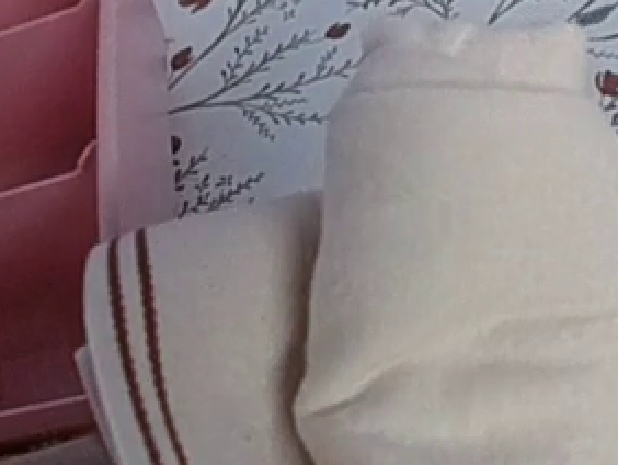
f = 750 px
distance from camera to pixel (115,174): 168 millimeters
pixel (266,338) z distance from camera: 89 millimeters
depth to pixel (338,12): 285 millimeters
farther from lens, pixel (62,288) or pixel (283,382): pixel (62,288)
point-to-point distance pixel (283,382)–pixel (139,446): 19 millimeters
